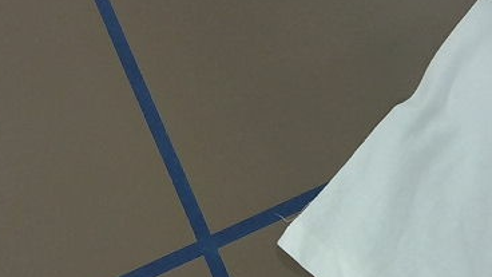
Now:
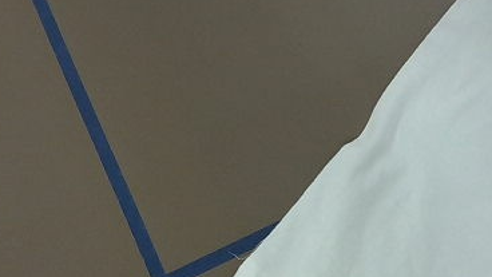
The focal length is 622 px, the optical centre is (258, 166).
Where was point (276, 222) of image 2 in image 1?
[324, 184]
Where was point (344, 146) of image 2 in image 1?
[396, 106]
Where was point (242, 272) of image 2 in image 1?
[289, 234]
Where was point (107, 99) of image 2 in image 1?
[152, 56]
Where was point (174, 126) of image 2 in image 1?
[220, 84]
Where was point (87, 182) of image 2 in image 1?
[132, 140]
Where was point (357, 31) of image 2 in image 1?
out of view
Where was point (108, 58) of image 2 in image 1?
[153, 14]
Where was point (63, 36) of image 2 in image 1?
out of view
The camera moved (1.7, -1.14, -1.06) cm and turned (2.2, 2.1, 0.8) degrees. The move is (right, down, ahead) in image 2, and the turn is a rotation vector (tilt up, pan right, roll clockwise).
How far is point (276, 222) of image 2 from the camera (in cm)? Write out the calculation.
Match in image 1: (324, 184)
Lens distortion: small
With the camera's turn undone = (324, 184) rotated by (-2.2, -2.1, -0.8) degrees = (302, 207)
Shift in x = 302 - 276 = 26 px
Pixels from centre = 302 - 258 = 44 px
Depth = (focal length * move right - pixels from centre * move ahead) / shift = (622 * 1.7 - 44 * (-1.06)) / 26 = (1057.4 - (-46.64)) / 26 = 1104.04 / 26 = 42.5 cm
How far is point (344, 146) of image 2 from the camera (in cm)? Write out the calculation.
Match in image 1: (396, 106)
Lens distortion: small
With the camera's turn undone = (396, 106) rotated by (-2.2, -2.1, -0.8) degrees = (371, 129)
Shift in x = 371 - 344 = 27 px
Pixels from centre = 371 - 258 = 113 px
Depth = (focal length * move right - pixels from centre * move ahead) / shift = (622 * 1.7 - 113 * (-1.06)) / 27 = (1057.4 - (-119.78)) / 27 = 1177.18 / 27 = 43.6 cm
